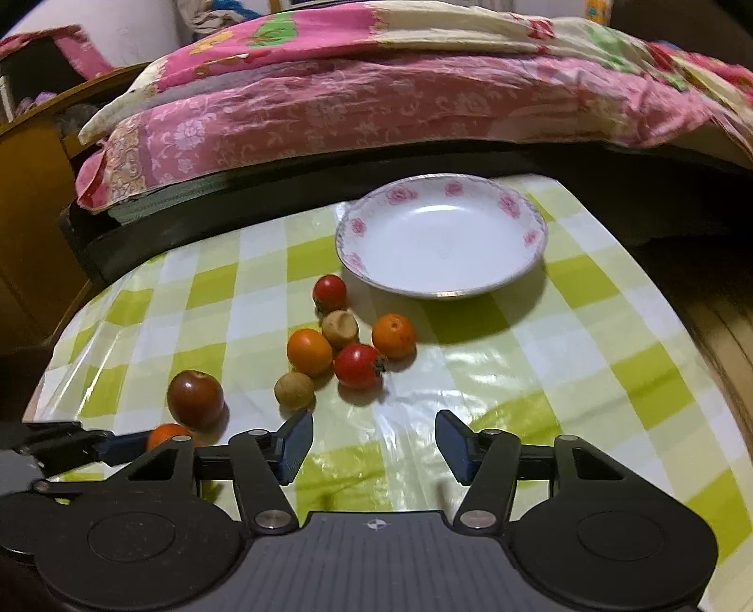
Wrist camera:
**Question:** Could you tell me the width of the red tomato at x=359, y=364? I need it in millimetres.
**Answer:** 34 millimetres.

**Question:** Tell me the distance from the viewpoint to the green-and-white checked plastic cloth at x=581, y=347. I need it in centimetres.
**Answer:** 22.4 centimetres.

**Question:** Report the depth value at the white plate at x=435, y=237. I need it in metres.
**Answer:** 0.321 metres.

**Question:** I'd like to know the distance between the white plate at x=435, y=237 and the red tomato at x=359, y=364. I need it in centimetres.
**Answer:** 16.2 centimetres.

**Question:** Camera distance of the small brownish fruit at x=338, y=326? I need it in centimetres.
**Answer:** 25.0 centimetres.

